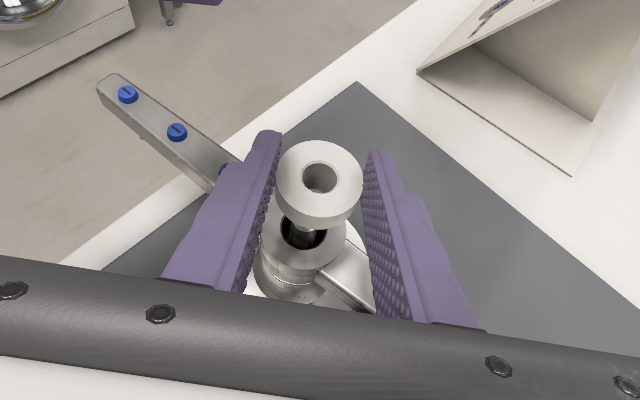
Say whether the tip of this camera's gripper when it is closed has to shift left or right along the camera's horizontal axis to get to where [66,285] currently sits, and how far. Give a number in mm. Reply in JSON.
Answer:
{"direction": "left", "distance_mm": 44}

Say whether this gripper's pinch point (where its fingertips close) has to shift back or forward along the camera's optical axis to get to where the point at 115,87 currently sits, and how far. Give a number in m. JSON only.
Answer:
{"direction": "forward", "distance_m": 0.081}

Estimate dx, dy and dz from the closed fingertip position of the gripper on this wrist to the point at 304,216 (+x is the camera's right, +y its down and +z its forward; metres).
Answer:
(-0.008, 0.025, -0.013)

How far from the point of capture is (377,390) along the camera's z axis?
6.5 cm

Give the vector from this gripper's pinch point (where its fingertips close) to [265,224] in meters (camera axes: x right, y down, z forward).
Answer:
(-0.033, 0.032, 0.045)

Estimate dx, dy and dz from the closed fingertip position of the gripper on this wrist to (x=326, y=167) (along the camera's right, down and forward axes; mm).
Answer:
(2, 2, 1)

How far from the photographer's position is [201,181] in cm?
27.1

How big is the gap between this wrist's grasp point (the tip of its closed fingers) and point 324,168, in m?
0.004

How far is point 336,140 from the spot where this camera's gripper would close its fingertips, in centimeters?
18.9

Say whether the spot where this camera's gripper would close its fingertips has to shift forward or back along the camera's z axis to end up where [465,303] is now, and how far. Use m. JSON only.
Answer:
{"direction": "back", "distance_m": 0.100}

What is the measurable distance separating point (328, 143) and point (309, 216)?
41 mm

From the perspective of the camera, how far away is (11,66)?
1.34 m

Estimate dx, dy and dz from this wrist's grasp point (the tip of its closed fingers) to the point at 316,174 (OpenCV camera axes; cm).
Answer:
(-0.3, 0.5, 0.9)

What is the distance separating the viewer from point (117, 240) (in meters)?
0.33

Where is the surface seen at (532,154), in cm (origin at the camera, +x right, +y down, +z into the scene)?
(21.6, -4.6, 43.4)

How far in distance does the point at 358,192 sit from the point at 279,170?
39mm

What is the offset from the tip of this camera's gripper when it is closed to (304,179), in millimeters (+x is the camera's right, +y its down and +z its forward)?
(-9, 7, 8)

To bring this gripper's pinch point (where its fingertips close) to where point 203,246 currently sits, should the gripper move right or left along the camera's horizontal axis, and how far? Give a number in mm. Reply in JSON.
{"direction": "left", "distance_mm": 30}

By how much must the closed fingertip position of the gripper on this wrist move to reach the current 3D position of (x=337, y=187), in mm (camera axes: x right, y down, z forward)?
(7, 12, -7)

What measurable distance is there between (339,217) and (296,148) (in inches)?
1.58
